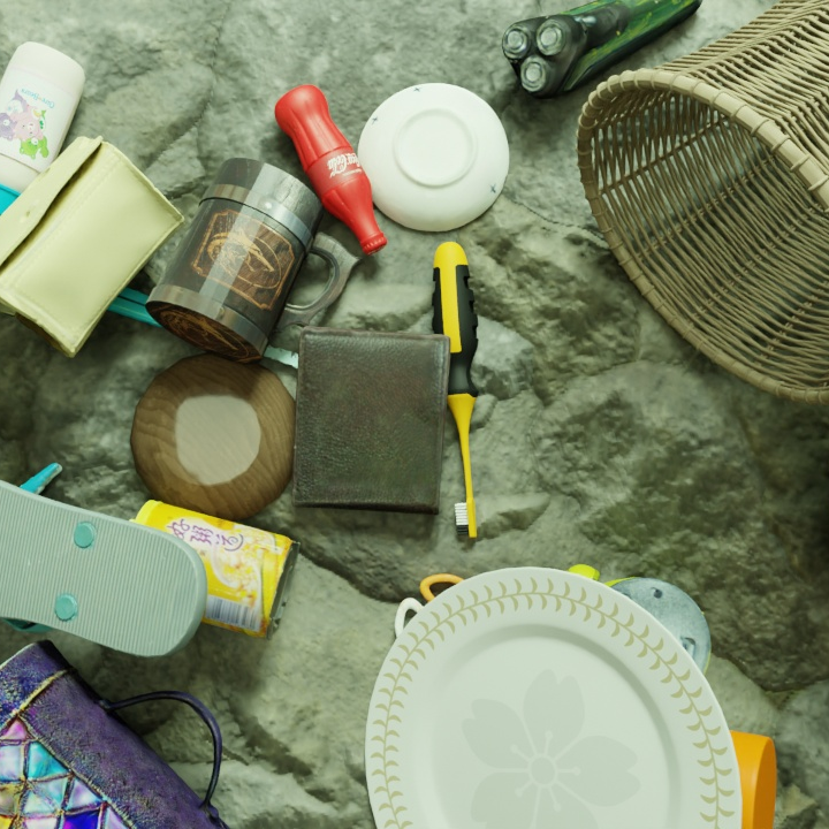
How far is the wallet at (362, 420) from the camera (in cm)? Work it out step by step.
Edge pixels: (371, 331), (371, 509)
Real size ≈ 11.6 cm
Size in the image = 509 − 331 = 178 px
Focal length ≈ 1060 px
Depth = focal length × real size / size in the image = 1060 × 11.6 / 178 = 69.1 cm
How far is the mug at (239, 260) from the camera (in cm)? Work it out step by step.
Edge pixels: (298, 179), (204, 350)
Real size ≈ 12.7 cm
Size in the image = √((298 − 204)² + (350 − 179)²) = 195 px
Depth = focal length × real size / size in the image = 1060 × 12.7 / 195 = 69.0 cm
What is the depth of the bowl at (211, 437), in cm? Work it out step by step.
Edge pixels: (213, 355), (213, 516)
Real size ≈ 10.7 cm
Size in the image = 516 − 355 = 161 px
Depth = focal length × real size / size in the image = 1060 × 10.7 / 161 = 70.4 cm
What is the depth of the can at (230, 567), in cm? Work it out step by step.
Edge pixels: (132, 520), (294, 564)
Real size ≈ 10.7 cm
Size in the image = √((294 − 132)² + (564 − 520)²) = 168 px
Depth = focal length × real size / size in the image = 1060 × 10.7 / 168 = 67.5 cm
